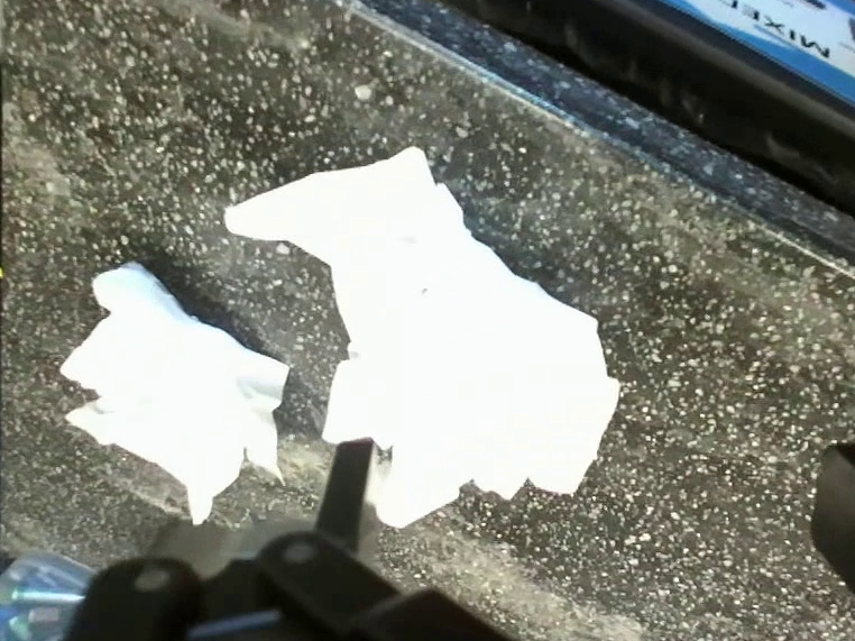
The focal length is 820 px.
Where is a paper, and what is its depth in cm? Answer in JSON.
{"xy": [187, 388], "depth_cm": 31.6}
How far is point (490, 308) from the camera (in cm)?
25.7
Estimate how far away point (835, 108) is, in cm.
39.4
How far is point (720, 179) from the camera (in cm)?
25.3
